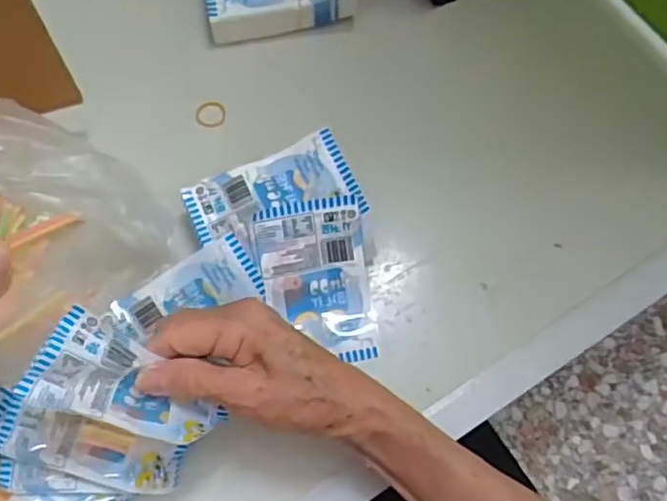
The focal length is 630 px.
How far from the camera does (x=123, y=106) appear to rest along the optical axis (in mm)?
466

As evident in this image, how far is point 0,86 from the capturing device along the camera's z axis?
0.366 m

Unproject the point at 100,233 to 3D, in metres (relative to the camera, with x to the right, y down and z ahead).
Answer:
(-0.151, -0.011, 0.397)

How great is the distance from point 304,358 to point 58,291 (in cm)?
17.9

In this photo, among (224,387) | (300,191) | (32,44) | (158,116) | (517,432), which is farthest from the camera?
(517,432)

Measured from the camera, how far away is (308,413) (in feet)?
1.001

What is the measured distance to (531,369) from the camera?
402 millimetres

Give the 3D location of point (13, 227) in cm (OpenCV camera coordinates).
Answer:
(-21.2, -1.5, 40.3)

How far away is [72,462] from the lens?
0.333m

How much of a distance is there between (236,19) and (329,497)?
0.330 m

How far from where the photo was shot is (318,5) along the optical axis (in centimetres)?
46.3

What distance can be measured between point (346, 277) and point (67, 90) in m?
0.215

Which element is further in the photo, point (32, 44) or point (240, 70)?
point (240, 70)

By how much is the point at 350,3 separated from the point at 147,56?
0.156 m

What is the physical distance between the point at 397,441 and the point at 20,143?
0.241m

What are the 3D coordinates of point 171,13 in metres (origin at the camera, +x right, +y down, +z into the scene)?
(-0.126, -0.182, 0.497)

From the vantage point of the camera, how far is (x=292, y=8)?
0.461 m

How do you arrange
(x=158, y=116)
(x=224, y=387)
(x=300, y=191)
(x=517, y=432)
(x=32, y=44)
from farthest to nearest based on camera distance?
1. (x=517, y=432)
2. (x=158, y=116)
3. (x=300, y=191)
4. (x=32, y=44)
5. (x=224, y=387)

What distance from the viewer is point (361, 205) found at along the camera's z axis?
1.307ft

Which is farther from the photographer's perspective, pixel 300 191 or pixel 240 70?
pixel 240 70

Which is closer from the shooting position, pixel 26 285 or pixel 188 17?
pixel 26 285

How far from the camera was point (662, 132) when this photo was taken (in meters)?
0.460

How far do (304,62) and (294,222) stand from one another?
0.470 feet
